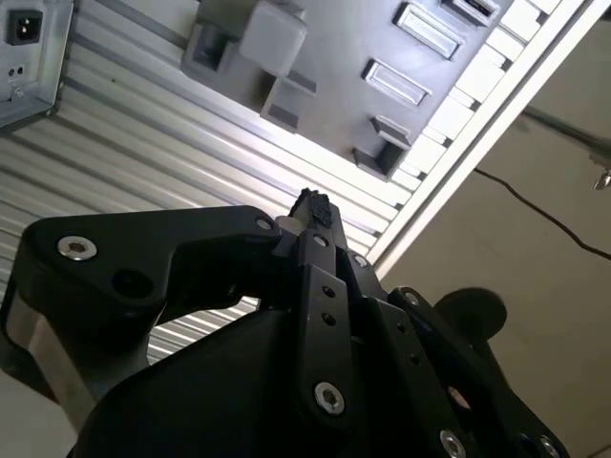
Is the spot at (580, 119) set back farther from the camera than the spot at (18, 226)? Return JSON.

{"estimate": true}

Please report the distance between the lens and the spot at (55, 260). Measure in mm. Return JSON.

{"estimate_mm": 64}

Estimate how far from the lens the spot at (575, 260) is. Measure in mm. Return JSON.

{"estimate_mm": 1458}

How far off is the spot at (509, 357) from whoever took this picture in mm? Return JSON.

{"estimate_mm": 1740}

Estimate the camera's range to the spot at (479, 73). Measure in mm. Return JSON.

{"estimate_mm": 327}

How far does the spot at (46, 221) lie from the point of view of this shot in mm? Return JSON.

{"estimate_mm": 70}

